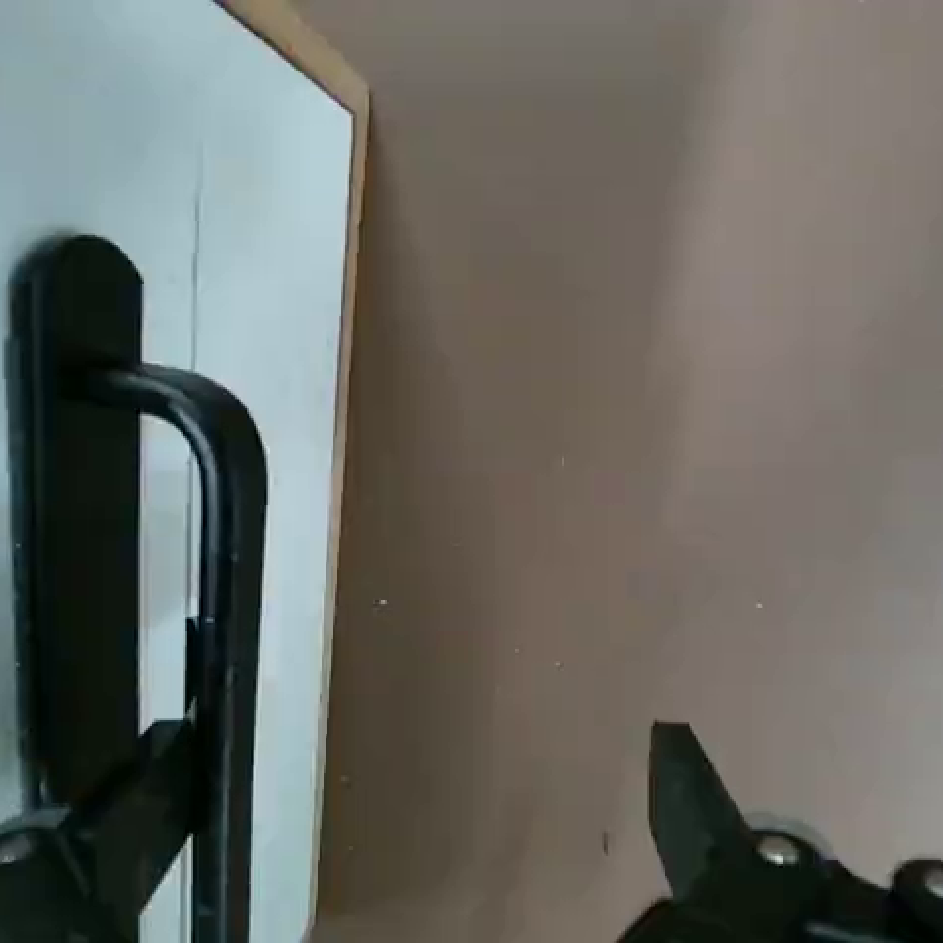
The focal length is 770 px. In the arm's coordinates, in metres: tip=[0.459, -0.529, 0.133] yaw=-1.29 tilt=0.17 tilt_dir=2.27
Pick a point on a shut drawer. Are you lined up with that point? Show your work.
Shut drawer: pixel (75, 395)
Where the gripper would land: (507, 556)
Error right in the image: about -0.055 m
Error up in the image: about 0.071 m
Image right, in the arm's axes = (cos(yaw), sin(yaw)) = (cos(-1.29), sin(-1.29)) = (0.277, -0.961)
Image up, in the arm's axes = (-sin(yaw), cos(yaw)) = (0.961, 0.277)
Move = error right * image right + error up * image up = -0.055 * (0.277, -0.961) + 0.071 * (0.961, 0.277) = (0.053, 0.073) m
Target = tip + move = (0.459, -0.529) + (0.053, 0.073) = (0.512, -0.456) m
Length of the move = sqrt(0.053^2 + 0.073^2) = 0.090 m
Lined up (within 0.02 m)? 0.090 >= 0.02, so no
